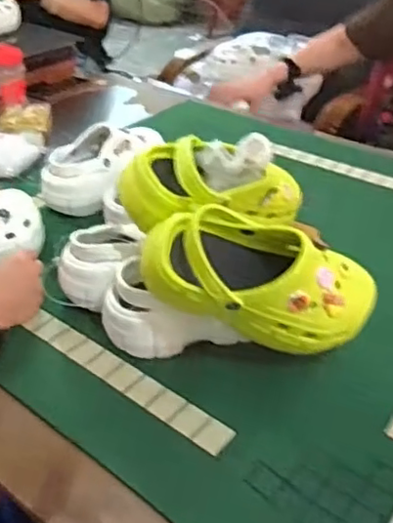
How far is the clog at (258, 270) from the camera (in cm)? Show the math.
Opposite edges: (148, 231), (364, 326)
Physical span ~ 25.7 cm
Apparent span = sqrt((364 - 148)**2 + (326 - 231)**2) = 236 px
Focal length ~ 610 px
Depth = focal length * physical span / apparent span = 610 * 25.7 / 236 = 66.4 cm
